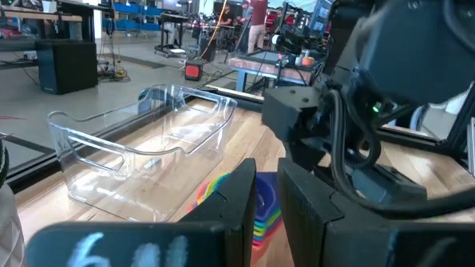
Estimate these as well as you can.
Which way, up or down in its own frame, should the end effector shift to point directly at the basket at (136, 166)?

down

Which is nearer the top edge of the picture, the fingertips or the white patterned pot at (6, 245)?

the fingertips

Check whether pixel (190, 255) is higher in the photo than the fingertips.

no

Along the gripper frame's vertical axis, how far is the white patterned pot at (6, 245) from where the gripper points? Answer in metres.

0.053 m down

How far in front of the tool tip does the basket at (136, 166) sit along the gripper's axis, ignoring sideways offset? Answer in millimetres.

150 mm

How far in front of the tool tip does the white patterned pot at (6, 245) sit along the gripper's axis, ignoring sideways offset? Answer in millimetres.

11 mm

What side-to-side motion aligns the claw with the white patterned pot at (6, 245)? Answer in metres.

0.138 m left

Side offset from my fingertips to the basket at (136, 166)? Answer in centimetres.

12.8 cm left

